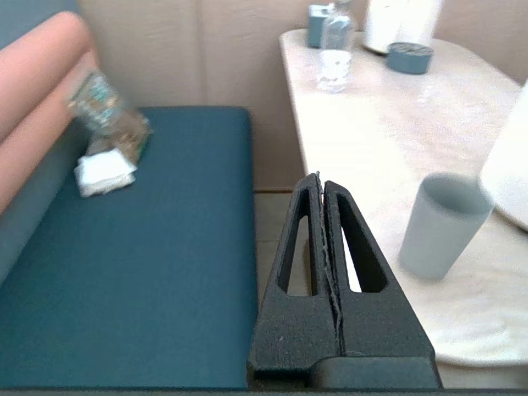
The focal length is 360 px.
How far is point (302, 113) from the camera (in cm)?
77.0
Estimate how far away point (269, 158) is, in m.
1.729
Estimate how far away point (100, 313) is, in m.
0.722
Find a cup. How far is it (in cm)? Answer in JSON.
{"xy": [440, 242], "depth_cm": 38.9}
